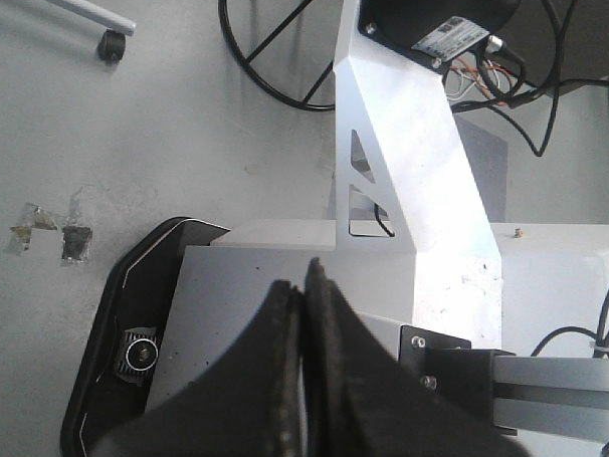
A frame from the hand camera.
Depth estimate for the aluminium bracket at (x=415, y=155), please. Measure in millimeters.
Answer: roughly 470mm
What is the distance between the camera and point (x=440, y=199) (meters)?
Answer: roughly 0.503m
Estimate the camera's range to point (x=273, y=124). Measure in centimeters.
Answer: roughly 130.8cm
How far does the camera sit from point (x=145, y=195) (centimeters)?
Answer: roughly 108.9cm
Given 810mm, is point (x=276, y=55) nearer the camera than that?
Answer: no
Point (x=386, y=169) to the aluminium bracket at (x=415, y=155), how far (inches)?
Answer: roughly 1.3in
